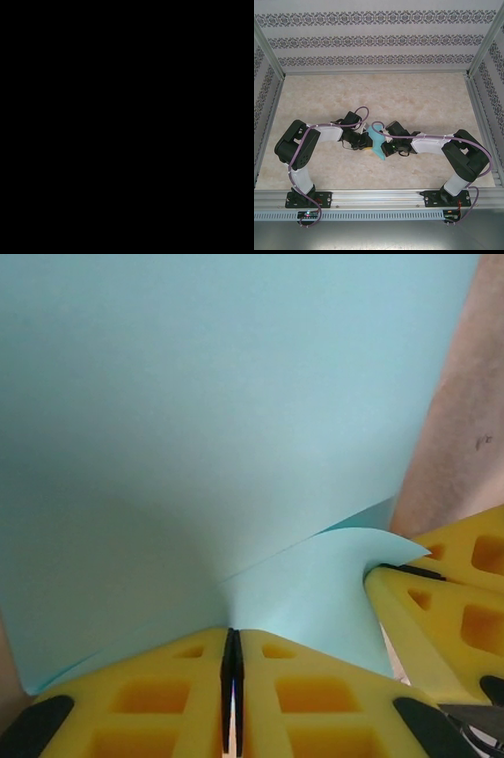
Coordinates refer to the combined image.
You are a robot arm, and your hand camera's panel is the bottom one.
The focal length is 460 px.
What's the left/right, up/down, in/out move that gets the jaws onto the sheet at pixel (180, 410), in centimetres? No need to be exact.
Answer: 1 cm left, 5 cm up, 1 cm back
